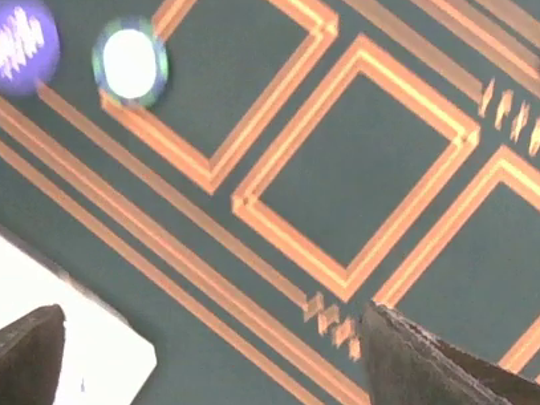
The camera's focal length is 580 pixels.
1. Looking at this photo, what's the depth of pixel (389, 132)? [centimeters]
30.9 cm
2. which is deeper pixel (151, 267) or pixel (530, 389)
pixel (151, 267)
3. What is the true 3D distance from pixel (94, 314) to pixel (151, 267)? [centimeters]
3.9 cm
